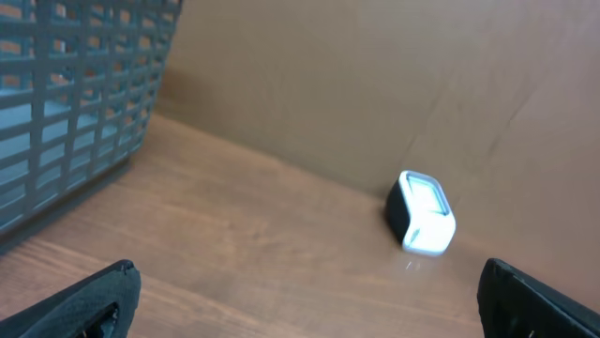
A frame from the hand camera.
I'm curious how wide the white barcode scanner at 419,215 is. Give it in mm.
107 mm

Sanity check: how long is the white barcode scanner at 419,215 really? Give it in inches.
5.9 in

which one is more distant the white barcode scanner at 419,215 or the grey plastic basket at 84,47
the white barcode scanner

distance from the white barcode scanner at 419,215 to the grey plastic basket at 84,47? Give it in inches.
18.7 in

